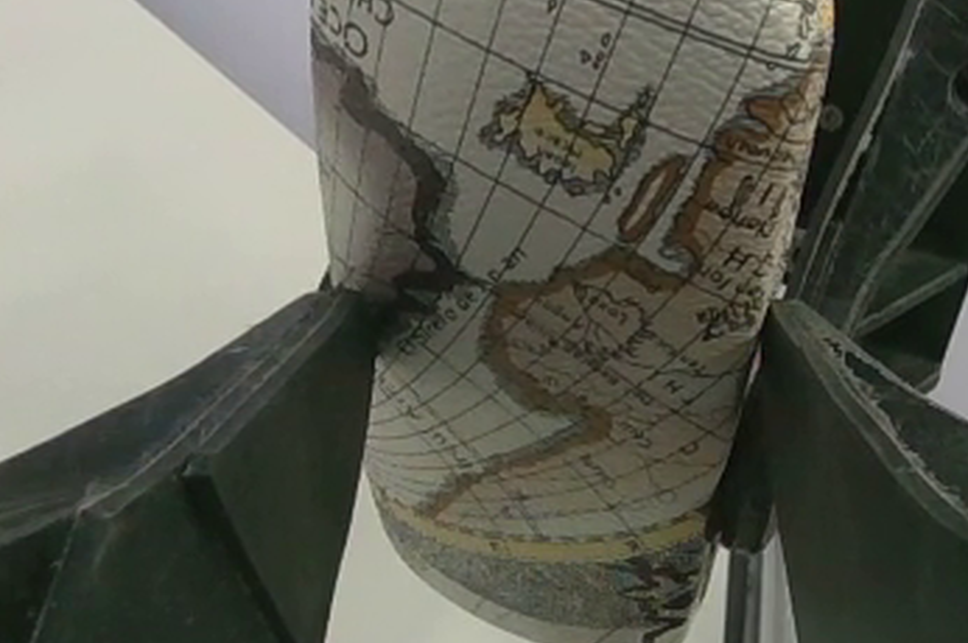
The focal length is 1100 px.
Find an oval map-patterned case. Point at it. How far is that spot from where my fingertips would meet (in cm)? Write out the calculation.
Where the fingertips would meet: at (565, 314), depth ≈ 15.0 cm
Oval map-patterned case: at (572, 15), depth ≈ 11.6 cm
Forward = object depth − fingertip depth = 11.6 − 15.0 = -3.4 cm
Right of the fingertips ≈ 0.2 cm
Down from the fingertips ≈ -3.5 cm
Total distance = √(forward² + right² + down²) = √((-3.4)² + 0.2² + (-3.5)²) = 4.9 cm
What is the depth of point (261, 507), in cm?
10.1
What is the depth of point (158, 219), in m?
0.604
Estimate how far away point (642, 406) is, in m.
0.143
